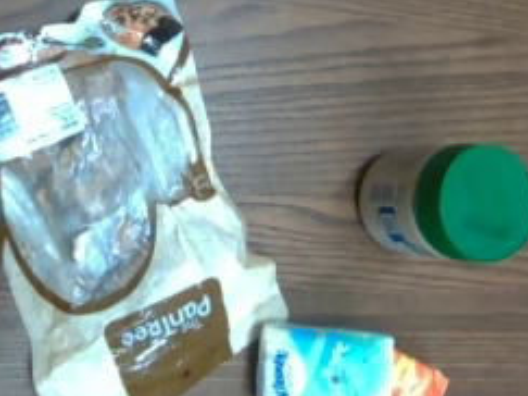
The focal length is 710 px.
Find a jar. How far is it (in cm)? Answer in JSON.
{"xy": [448, 199], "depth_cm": 37.6}
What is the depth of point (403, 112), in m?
0.467
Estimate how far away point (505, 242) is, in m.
0.387
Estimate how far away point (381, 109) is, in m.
0.463
